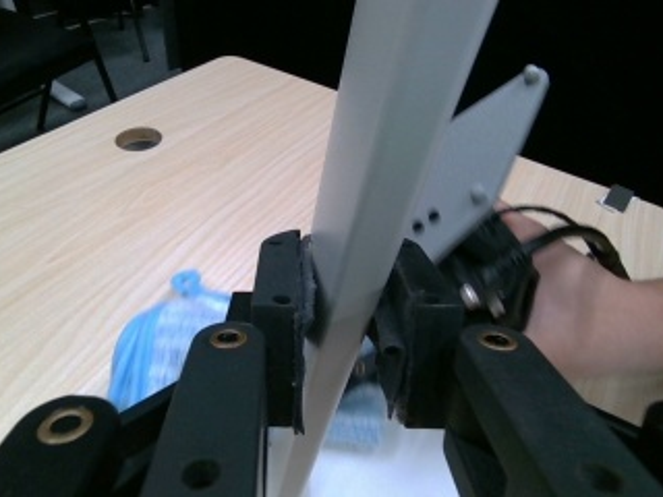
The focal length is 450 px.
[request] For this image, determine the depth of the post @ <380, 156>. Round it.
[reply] approximately 0.07 m
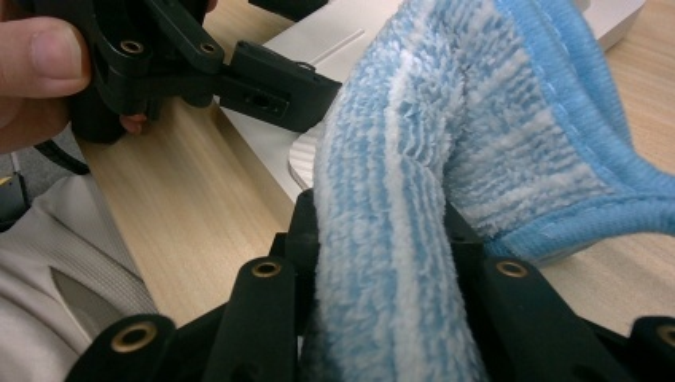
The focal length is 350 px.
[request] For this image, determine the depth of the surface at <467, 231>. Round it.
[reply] approximately 0.08 m
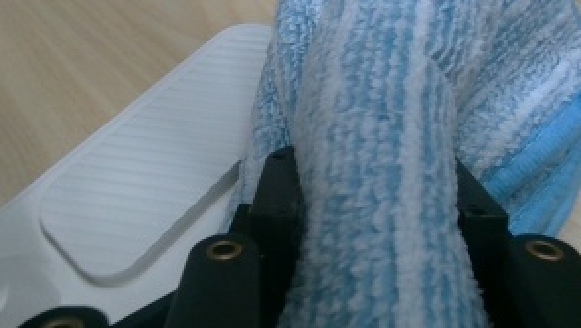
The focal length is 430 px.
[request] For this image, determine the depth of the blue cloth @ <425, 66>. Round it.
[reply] approximately 0.07 m
